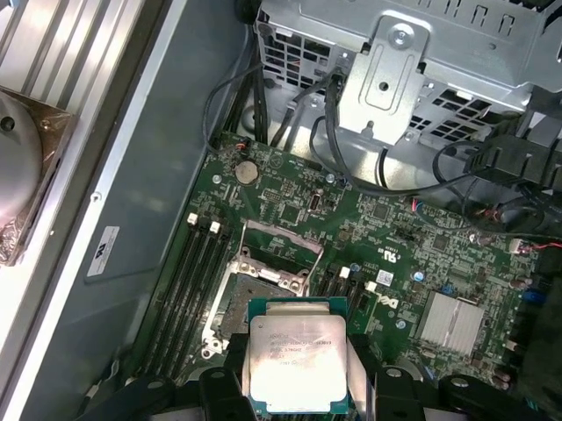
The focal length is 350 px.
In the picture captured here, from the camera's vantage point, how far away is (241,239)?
0.304 metres

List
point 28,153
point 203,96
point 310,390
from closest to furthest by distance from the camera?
point 310,390 < point 203,96 < point 28,153

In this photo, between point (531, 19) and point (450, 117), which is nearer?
point (531, 19)

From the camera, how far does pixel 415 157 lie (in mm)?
323

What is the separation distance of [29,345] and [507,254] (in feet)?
1.134

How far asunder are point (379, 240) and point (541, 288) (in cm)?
14.1

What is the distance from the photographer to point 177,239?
308 millimetres

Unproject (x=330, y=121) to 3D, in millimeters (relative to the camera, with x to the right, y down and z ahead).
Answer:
(36, -65, 243)

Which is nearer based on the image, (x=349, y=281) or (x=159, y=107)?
(x=159, y=107)

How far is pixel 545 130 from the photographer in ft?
0.761

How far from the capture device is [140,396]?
0.334ft

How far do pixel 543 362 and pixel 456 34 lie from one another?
24.8 centimetres

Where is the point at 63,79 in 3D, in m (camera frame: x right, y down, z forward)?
(-0.217, -0.136, 0.347)

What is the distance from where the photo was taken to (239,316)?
299mm

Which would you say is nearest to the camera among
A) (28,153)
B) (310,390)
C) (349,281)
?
(310,390)

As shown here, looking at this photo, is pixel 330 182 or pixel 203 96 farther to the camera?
pixel 330 182

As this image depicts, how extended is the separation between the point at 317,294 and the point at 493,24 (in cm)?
23.6

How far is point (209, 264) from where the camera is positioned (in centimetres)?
30.4

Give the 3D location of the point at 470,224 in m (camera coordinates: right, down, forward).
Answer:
(0.165, 0.009, 0.299)

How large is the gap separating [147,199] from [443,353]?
270mm

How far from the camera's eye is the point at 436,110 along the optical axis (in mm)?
272

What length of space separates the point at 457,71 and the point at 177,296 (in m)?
0.275

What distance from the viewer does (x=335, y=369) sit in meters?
0.152
